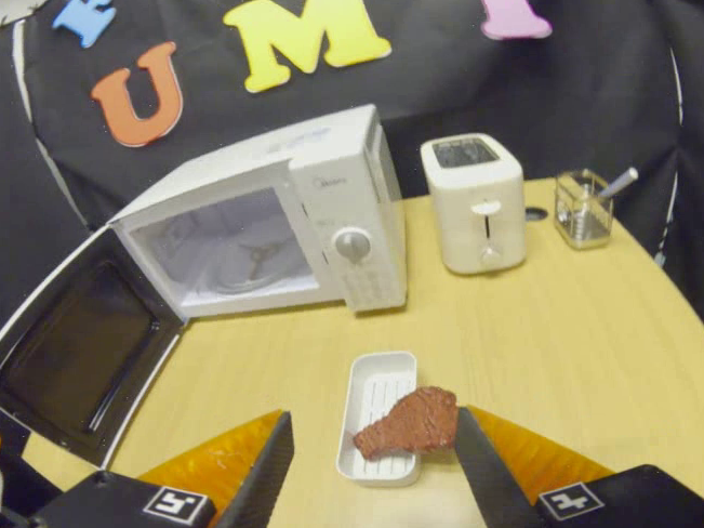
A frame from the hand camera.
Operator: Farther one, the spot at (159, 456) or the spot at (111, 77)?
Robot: the spot at (111, 77)
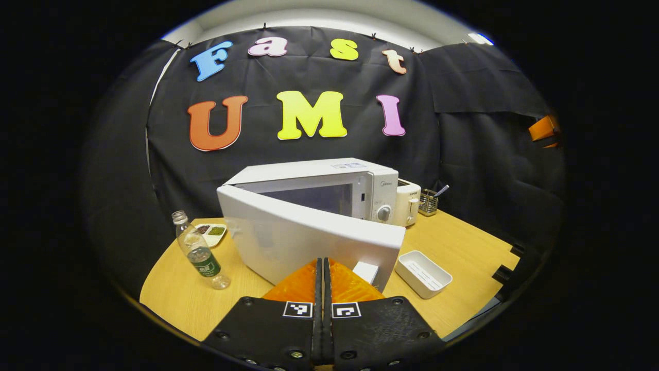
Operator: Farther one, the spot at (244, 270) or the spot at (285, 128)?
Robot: the spot at (285, 128)
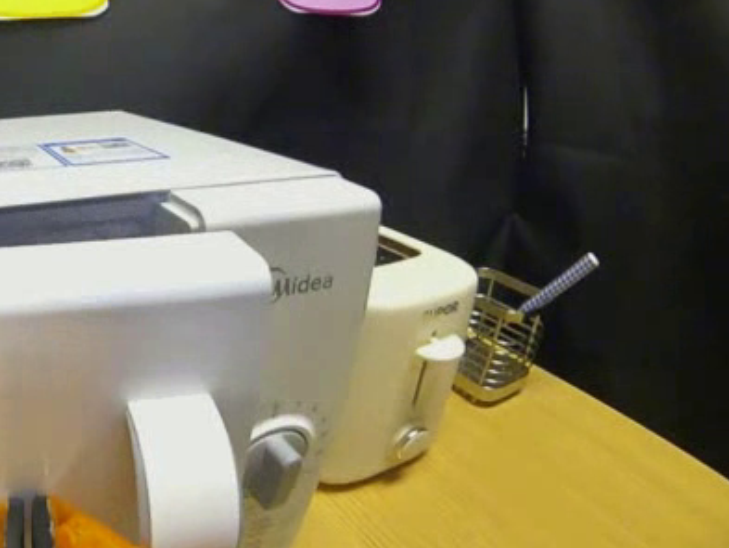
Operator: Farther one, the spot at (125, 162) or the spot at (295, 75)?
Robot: the spot at (295, 75)
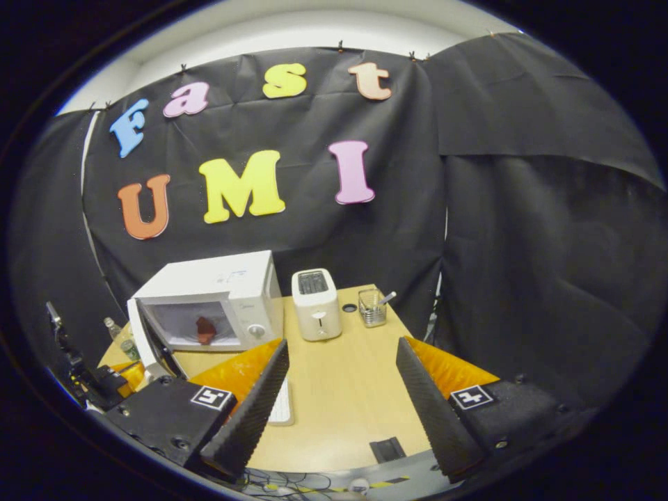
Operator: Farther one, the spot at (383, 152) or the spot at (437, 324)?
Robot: the spot at (437, 324)
